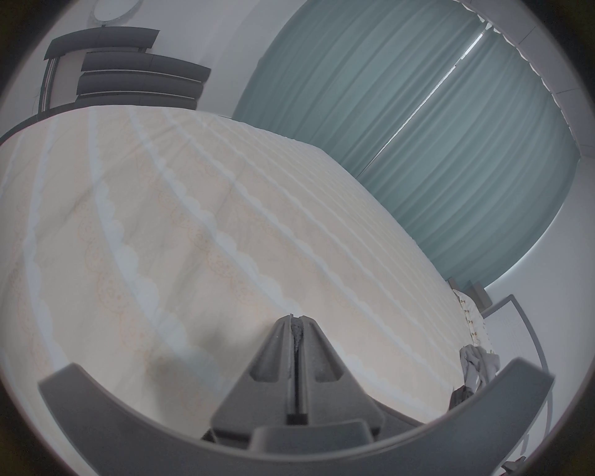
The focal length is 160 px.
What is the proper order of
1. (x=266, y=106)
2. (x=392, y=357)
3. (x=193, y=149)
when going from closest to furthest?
(x=392, y=357) < (x=193, y=149) < (x=266, y=106)

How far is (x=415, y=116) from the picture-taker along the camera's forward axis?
33.66 inches

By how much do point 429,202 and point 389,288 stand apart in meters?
1.25

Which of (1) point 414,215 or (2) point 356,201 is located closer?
(2) point 356,201

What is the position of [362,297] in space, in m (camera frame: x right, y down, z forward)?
(0.087, 0.079, 0.197)

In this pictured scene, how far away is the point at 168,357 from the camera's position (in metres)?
0.06

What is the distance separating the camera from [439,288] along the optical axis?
0.59 meters

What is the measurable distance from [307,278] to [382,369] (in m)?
0.14

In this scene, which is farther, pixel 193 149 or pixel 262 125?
pixel 262 125

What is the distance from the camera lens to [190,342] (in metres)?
0.07

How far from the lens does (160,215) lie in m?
0.11

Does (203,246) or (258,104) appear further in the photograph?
(258,104)

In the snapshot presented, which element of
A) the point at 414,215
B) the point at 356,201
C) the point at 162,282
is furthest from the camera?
the point at 414,215

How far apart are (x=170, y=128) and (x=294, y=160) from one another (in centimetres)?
32.5

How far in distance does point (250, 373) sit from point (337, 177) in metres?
0.70

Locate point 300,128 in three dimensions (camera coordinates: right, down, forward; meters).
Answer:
(0.031, -1.017, 1.311)

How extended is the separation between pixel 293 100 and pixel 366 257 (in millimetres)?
1644

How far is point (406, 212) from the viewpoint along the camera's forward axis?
3.825 ft

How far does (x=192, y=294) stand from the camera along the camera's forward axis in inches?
3.64

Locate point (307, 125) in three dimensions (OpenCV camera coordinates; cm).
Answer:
(9.2, -102.1, 127.7)

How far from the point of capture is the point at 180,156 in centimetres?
16.9

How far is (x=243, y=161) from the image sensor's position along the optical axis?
0.832 ft

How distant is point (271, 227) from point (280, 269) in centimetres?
5.5
